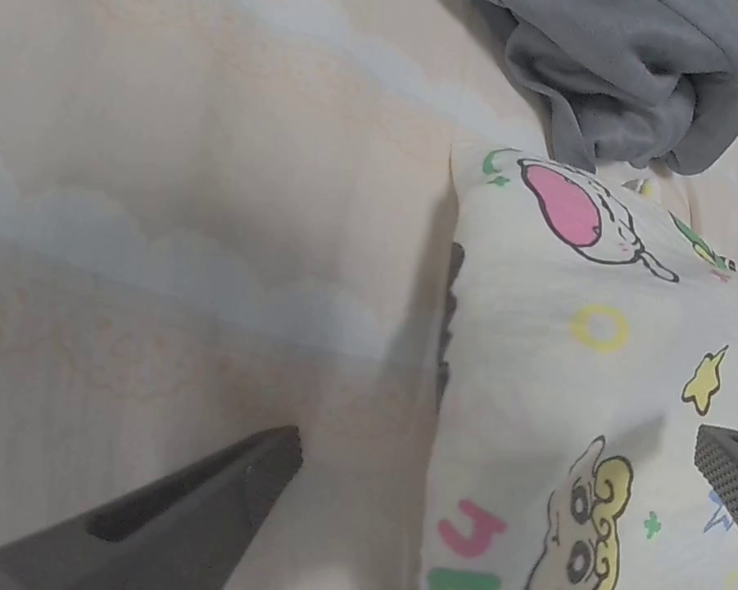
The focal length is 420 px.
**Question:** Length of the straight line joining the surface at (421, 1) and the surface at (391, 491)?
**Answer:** ~6 inches

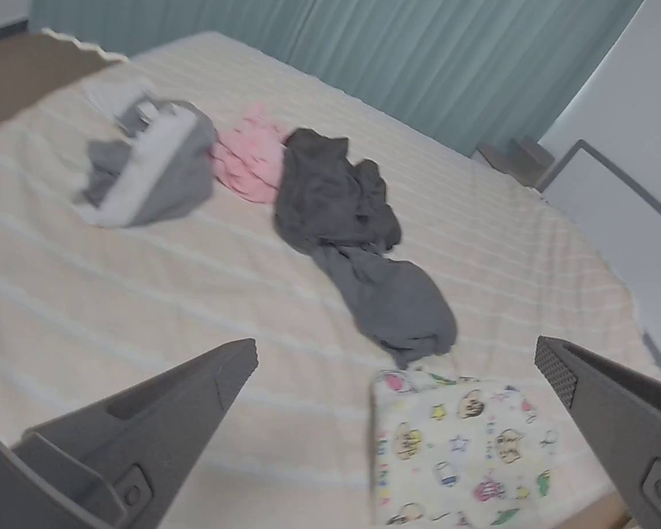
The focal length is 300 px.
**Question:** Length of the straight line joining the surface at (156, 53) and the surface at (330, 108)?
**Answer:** ~24 inches

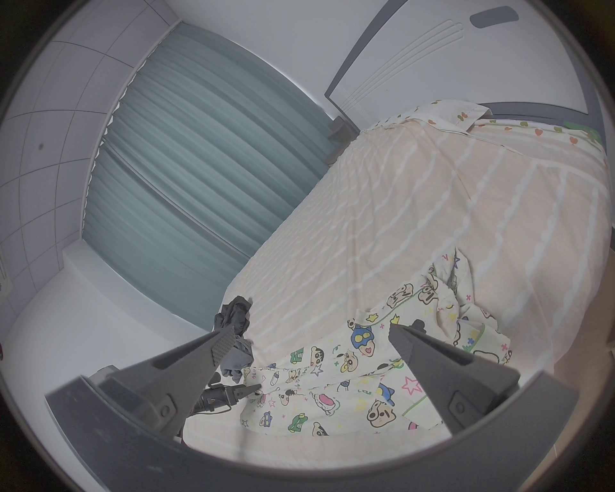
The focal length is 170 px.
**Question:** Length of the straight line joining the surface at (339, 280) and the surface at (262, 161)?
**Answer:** ~58 inches

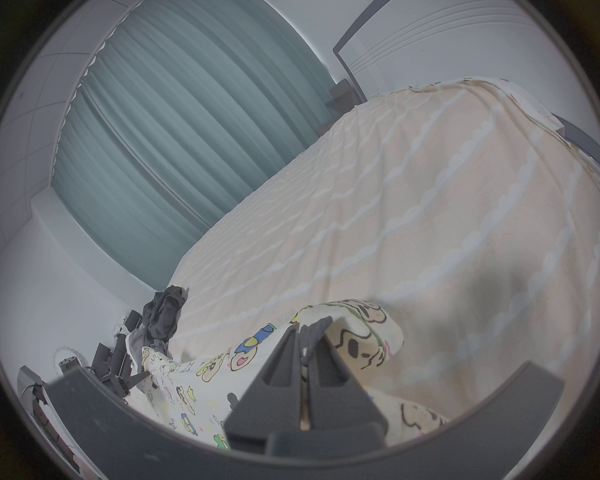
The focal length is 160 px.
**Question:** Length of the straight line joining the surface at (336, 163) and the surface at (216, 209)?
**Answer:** ~55 inches

